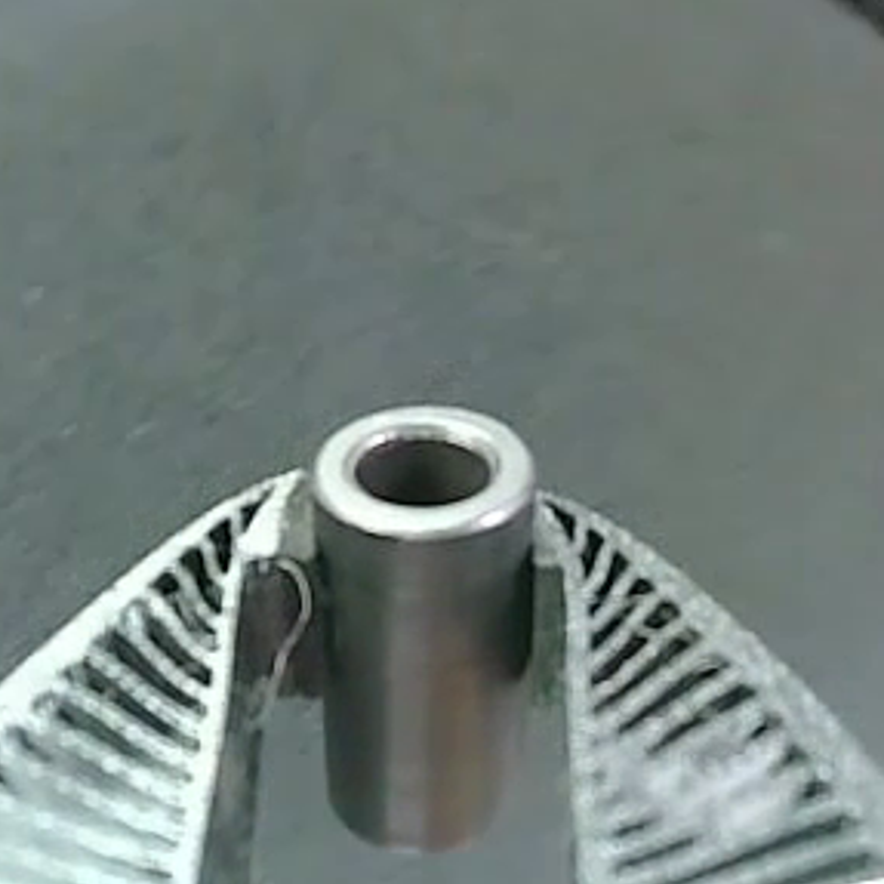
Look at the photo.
Operator: How much does the dark metal sleeve @ column 420, row 623 measure along its longest side?
Robot: approx. 4.3 cm
Operator: Width of the dark metal sleeve @ column 420, row 623 please.
Robot: approx. 2.0 cm
Operator: Tell me the distance from the camera to the dark metal sleeve @ column 420, row 623.
Robot: approx. 12.0 cm
